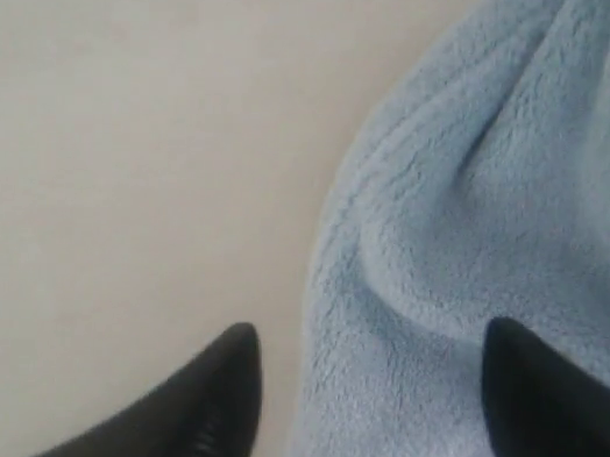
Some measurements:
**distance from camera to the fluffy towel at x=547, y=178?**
6.4 in

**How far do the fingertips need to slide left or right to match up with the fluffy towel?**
right: 1.9 in

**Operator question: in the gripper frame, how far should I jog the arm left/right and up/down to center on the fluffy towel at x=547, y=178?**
right: 1.9 in / up: 1.2 in

